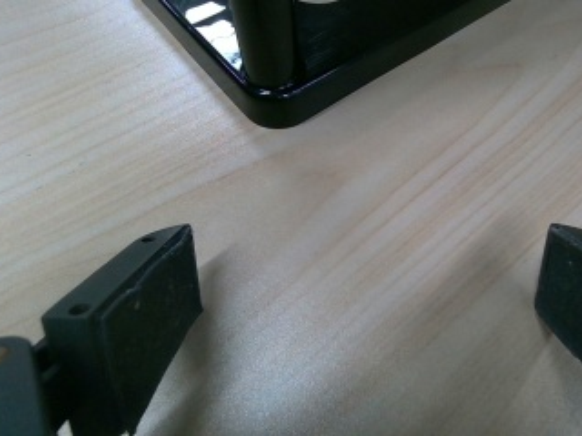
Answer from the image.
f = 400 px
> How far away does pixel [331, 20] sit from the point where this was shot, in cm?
I'd estimate 13.0 cm.
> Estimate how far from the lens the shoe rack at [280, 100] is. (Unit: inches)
4.6 in from the camera.
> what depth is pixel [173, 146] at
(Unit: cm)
12.6 cm from the camera.
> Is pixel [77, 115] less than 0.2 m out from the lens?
Yes
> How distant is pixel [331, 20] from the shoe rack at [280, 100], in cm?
Somewhere around 3.7 cm.
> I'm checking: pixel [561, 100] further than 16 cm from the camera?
No
